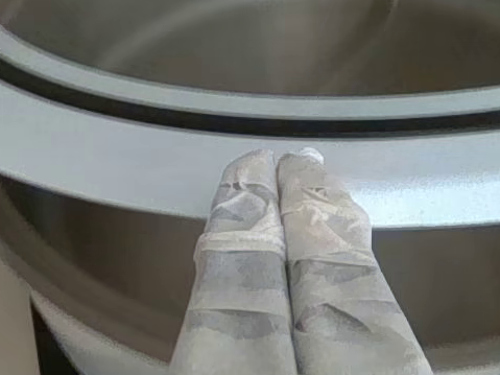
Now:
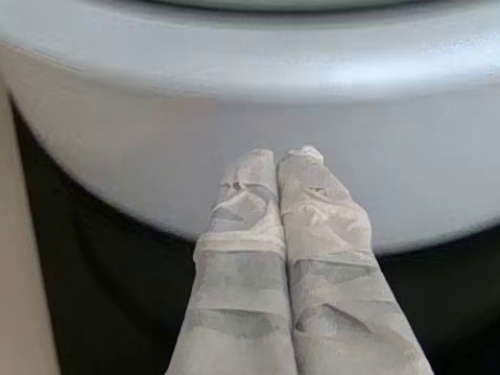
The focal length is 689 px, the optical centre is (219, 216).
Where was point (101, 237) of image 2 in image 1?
out of view
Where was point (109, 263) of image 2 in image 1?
out of view
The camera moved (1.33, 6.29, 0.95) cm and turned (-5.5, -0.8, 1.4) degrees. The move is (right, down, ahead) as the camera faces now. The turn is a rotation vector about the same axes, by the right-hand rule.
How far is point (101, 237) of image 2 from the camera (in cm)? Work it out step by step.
Match in image 1: out of view, so can't triangulate
Depth ~ 30.3 cm
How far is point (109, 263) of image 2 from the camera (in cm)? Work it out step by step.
Match in image 1: out of view, so can't triangulate
Depth ~ 29.5 cm
